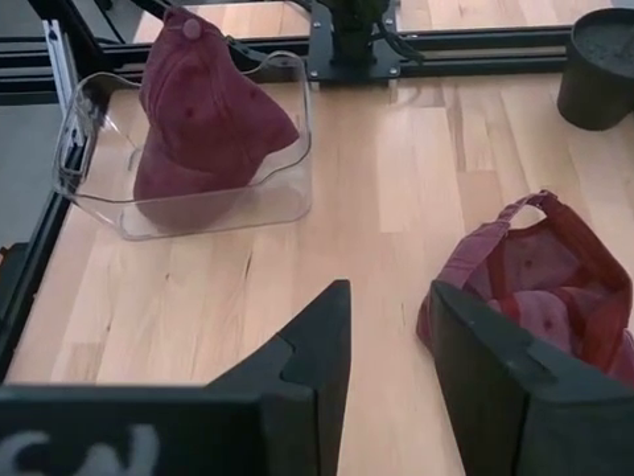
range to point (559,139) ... 54.9 centimeters
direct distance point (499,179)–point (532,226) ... 8.7 centimeters
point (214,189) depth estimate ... 48.3 centimeters
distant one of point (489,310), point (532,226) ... point (532,226)
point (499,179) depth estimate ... 52.5 centimeters
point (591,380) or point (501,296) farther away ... point (501,296)
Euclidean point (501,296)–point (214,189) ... 32.6 centimeters
